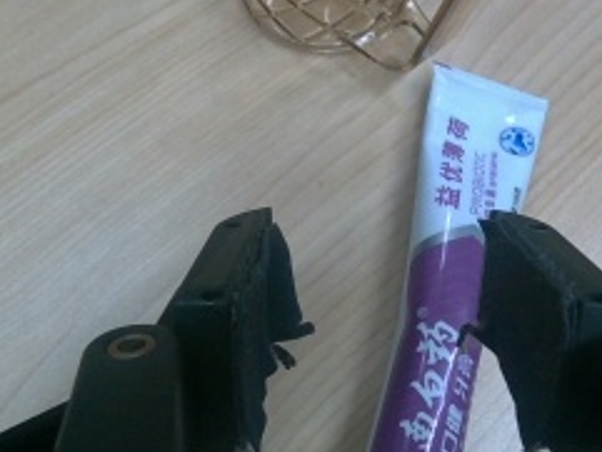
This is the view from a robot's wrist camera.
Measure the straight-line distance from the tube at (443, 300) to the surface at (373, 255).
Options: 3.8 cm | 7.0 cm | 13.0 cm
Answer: 3.8 cm
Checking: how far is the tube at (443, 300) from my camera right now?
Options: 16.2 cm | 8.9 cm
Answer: 16.2 cm
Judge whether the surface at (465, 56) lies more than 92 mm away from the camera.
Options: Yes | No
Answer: Yes
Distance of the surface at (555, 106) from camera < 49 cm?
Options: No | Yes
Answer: Yes
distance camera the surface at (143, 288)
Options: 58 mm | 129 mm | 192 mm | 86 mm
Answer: 192 mm
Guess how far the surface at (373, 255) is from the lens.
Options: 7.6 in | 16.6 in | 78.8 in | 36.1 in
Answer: 7.6 in
